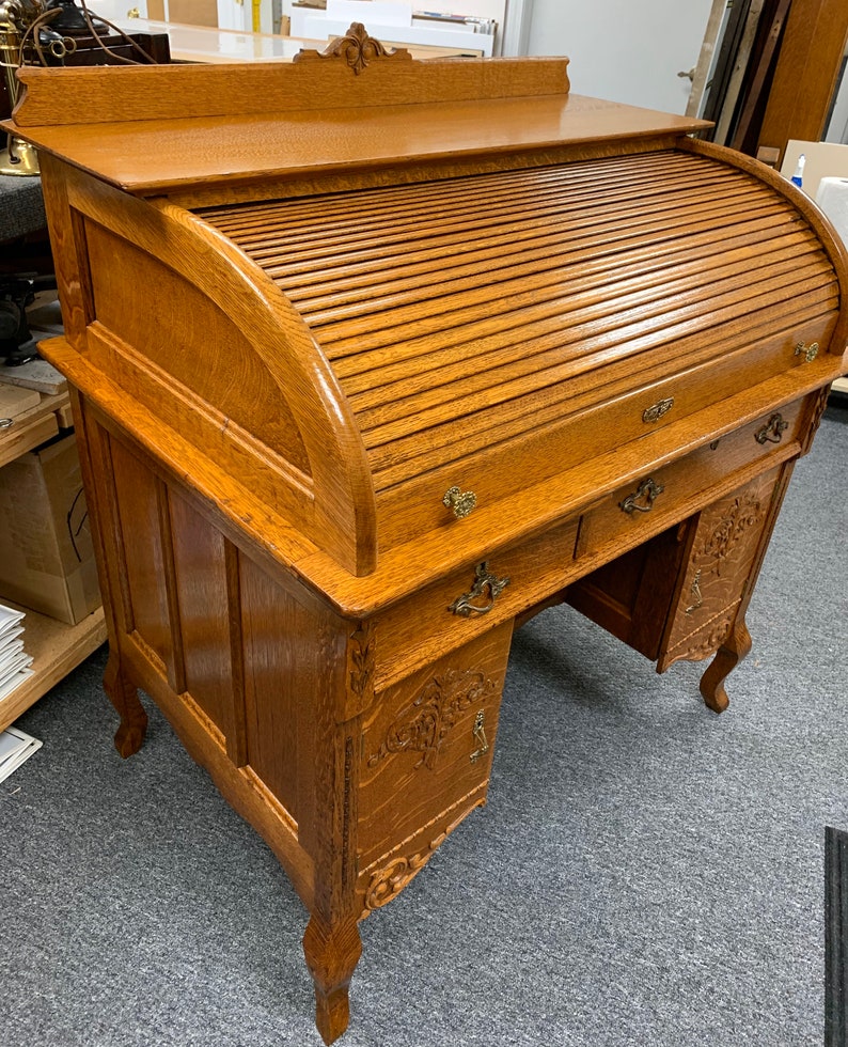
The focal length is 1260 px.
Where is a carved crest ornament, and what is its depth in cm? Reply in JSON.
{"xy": [355, 49], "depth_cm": 239.7}
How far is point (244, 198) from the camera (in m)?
1.979
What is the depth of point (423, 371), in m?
1.876
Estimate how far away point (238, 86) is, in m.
2.251
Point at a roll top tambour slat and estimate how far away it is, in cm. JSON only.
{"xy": [533, 293], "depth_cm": 207.2}
